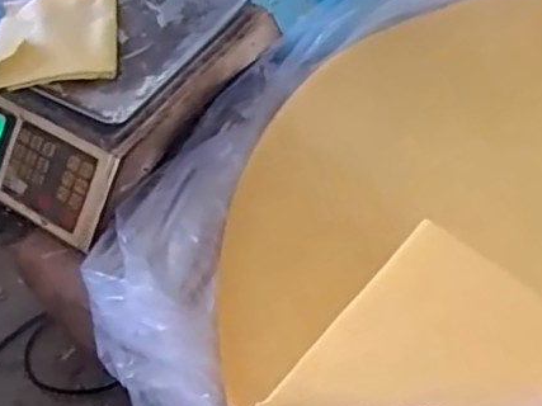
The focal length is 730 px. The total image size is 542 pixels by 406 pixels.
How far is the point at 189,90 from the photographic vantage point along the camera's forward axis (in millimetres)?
724

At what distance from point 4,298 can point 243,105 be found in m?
0.663

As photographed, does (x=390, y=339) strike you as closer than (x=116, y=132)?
Yes

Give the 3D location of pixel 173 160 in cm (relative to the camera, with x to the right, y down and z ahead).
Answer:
(-9.7, -4.2, 72.2)

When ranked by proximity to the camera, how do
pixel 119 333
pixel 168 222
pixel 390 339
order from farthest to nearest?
pixel 168 222
pixel 119 333
pixel 390 339

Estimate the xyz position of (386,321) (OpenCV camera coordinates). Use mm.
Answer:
(85, 87, 539)

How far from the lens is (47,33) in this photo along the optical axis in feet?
2.449

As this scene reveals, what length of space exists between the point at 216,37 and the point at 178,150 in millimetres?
124

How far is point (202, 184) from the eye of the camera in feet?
2.311

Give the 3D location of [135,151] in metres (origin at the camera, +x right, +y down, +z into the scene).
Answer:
(-0.129, -0.049, 0.690)

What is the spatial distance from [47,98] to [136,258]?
19.8cm

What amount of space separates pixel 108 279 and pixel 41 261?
0.142m

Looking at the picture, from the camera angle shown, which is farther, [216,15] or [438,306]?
[216,15]

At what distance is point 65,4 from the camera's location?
0.778m

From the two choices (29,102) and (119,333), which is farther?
(29,102)

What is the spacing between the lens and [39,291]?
711 mm

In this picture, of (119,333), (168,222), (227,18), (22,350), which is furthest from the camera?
(22,350)

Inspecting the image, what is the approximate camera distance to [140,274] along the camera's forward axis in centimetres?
61.3

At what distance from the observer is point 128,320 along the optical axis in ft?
1.943

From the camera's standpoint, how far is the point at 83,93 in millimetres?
708

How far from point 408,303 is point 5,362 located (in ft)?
2.781

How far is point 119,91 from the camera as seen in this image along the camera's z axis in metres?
0.700

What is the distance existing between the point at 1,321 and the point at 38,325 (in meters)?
0.086
